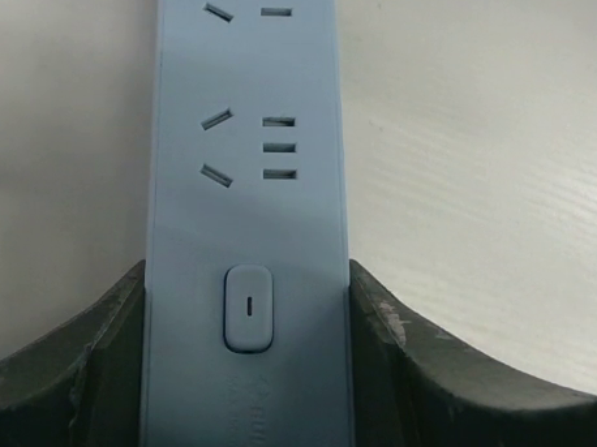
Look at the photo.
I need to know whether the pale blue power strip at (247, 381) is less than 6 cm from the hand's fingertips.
Yes
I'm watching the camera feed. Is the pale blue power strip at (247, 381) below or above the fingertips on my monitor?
Below
